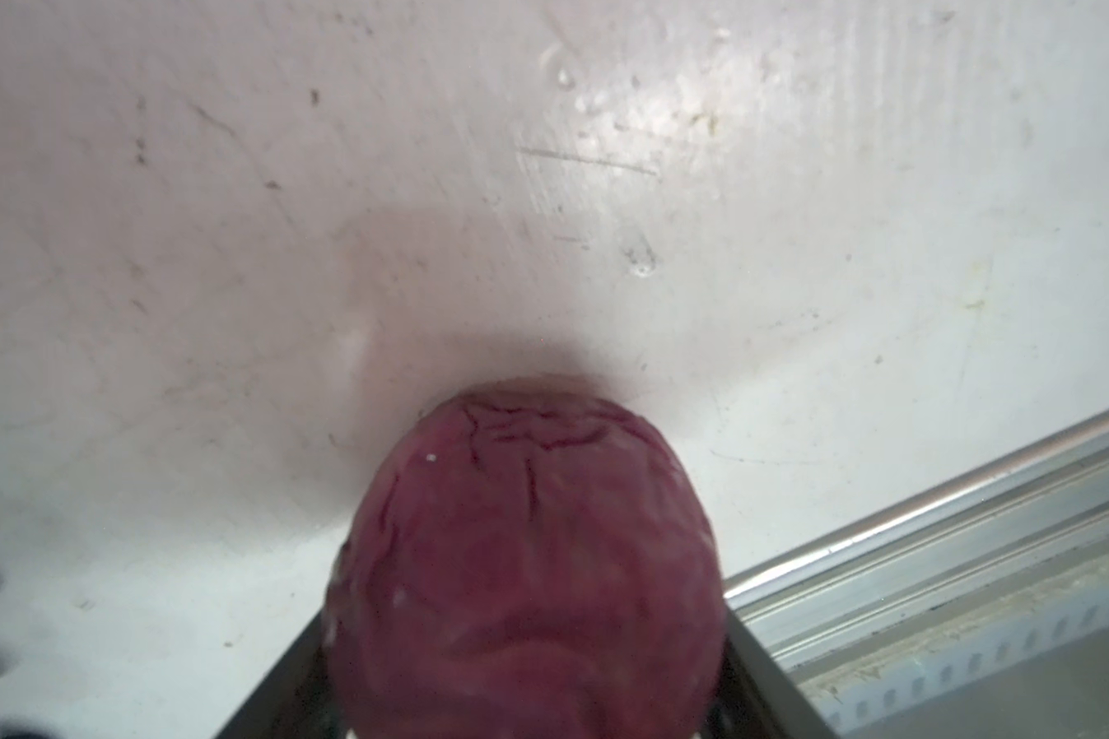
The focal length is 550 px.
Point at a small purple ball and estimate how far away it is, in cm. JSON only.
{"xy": [524, 565], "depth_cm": 6.7}
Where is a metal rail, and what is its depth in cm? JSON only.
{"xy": [1008, 518], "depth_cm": 16.0}
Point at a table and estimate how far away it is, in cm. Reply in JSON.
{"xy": [496, 90], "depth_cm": 7.2}
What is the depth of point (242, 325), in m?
0.08
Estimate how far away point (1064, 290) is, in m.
0.11
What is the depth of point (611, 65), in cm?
7.3
